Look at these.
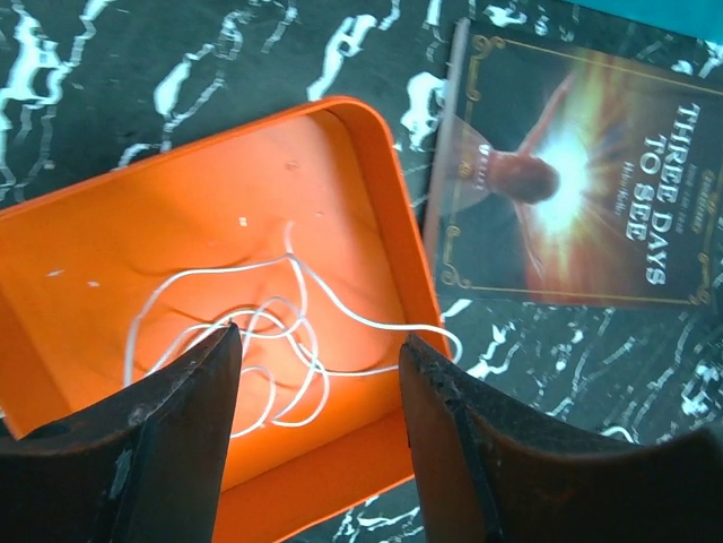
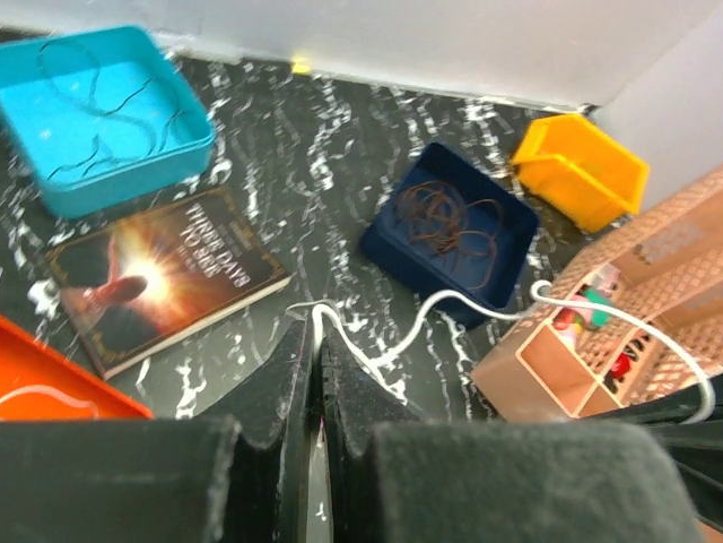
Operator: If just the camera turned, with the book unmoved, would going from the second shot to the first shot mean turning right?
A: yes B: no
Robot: B
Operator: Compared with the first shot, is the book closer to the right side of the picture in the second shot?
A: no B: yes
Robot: A
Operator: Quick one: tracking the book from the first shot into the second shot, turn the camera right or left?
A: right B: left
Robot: B
